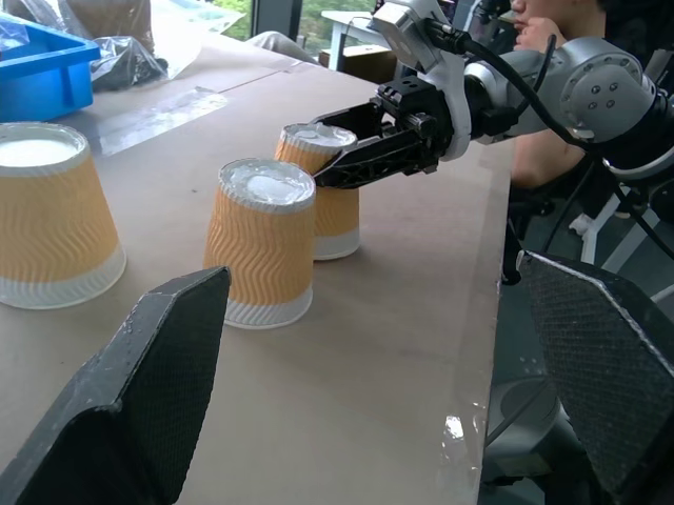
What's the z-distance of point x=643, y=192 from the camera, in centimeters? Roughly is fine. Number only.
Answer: 33
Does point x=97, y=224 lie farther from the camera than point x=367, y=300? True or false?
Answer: False.
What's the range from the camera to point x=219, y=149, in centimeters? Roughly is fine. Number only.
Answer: 44
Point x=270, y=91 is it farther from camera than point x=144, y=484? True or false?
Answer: True.
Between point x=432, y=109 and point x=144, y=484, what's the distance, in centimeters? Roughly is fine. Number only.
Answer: 27
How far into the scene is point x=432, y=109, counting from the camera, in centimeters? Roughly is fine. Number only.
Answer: 28
